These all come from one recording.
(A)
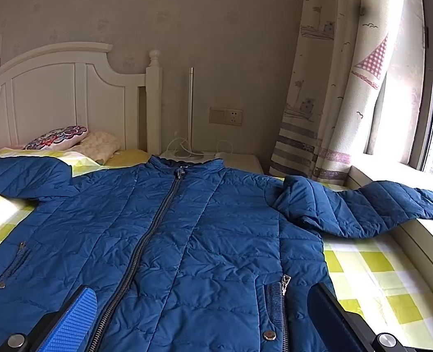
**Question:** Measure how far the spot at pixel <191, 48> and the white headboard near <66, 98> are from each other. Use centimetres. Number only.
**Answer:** 76.9

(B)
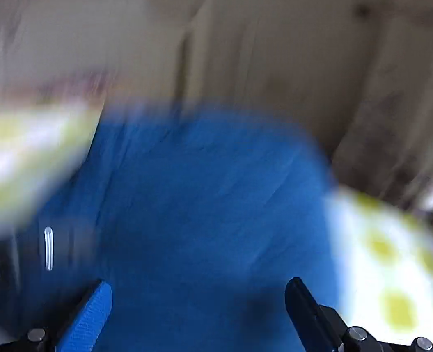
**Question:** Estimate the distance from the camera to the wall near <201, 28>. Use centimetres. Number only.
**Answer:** 95.6

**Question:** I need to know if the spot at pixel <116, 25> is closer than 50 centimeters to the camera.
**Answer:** No.

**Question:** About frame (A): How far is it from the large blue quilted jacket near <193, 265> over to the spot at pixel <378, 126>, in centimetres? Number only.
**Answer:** 84.7

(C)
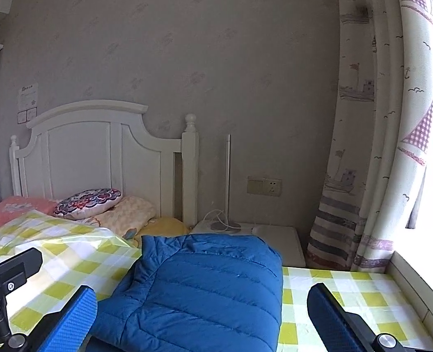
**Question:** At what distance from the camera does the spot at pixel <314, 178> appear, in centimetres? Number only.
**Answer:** 124.0

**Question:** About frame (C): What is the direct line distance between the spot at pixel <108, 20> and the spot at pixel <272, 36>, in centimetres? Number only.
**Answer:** 100.9

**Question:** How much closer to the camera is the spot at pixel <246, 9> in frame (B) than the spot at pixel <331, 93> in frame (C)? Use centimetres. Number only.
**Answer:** 24.4

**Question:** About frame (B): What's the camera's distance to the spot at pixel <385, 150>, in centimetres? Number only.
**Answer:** 69.0

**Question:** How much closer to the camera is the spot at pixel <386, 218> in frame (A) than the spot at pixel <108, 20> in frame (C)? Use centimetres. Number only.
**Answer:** 92.3

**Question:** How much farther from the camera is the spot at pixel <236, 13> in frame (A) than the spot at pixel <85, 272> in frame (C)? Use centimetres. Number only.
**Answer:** 63.3

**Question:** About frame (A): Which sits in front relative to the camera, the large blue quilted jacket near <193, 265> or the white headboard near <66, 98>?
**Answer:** large blue quilted jacket

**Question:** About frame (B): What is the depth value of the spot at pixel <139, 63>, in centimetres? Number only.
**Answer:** 110.3

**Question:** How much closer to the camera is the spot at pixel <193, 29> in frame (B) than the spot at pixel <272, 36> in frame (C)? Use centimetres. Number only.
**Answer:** 20.9

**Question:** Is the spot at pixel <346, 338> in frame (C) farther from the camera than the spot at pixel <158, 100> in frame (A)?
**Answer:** No.

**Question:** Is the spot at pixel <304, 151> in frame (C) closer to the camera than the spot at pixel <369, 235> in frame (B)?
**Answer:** No.

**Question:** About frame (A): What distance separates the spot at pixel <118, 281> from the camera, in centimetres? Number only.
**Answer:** 25.1

